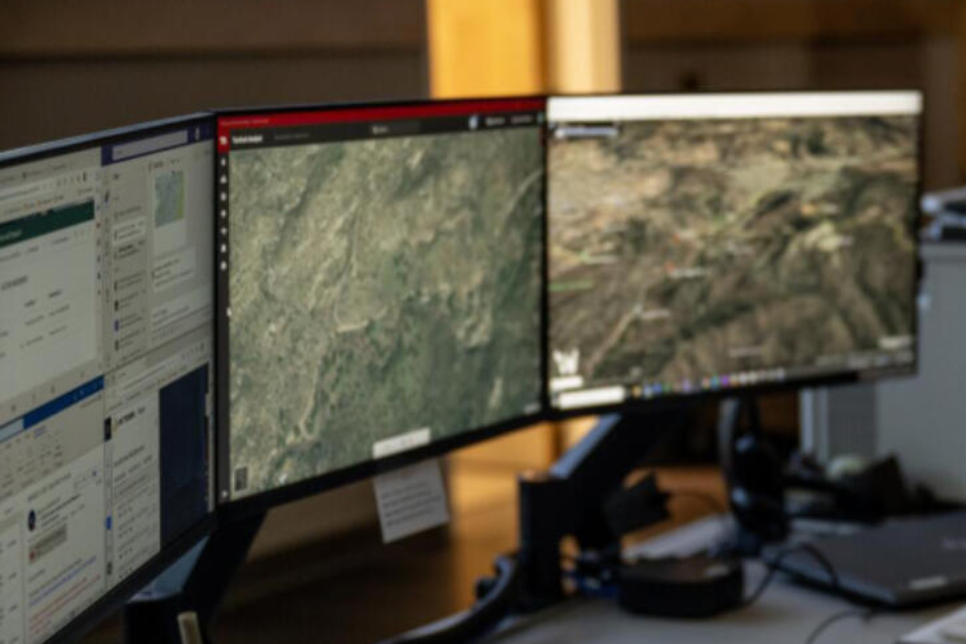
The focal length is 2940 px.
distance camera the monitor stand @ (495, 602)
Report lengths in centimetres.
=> Roughly 301.4 centimetres.
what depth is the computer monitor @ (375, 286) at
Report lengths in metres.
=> Estimated at 2.782 metres.
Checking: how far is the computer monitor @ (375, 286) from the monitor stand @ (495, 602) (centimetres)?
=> It comes to 39.3 centimetres.
